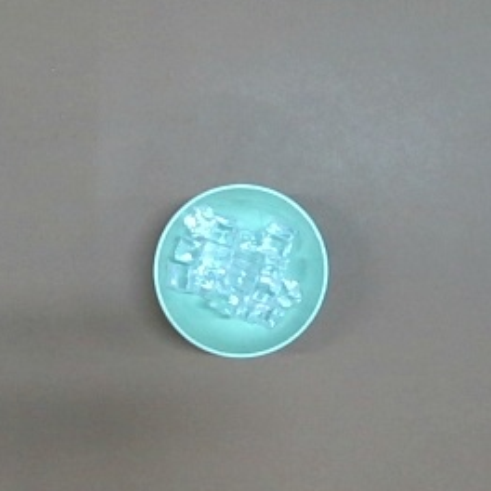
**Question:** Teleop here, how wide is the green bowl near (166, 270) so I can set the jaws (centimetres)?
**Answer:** Best guess: 13.8 centimetres.

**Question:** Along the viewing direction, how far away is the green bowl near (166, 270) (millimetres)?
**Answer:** 577 millimetres from the camera.

